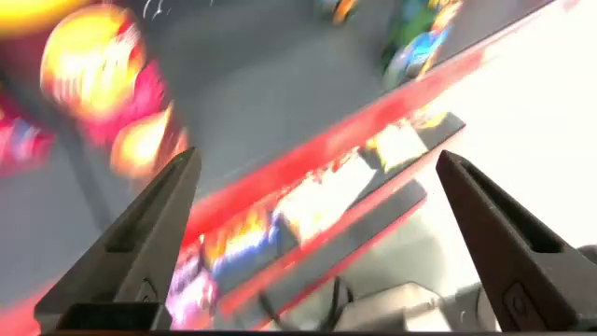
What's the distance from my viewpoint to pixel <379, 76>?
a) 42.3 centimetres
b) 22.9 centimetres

a

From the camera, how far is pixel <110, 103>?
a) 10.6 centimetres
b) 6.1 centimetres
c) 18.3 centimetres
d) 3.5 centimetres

c

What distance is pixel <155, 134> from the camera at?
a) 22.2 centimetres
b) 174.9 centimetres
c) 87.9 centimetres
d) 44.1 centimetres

a

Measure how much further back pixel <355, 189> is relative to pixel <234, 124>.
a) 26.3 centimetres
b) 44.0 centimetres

b

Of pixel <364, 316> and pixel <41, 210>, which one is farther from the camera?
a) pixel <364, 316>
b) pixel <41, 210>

a

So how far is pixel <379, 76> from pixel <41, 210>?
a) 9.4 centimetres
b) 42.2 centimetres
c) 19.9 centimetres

b

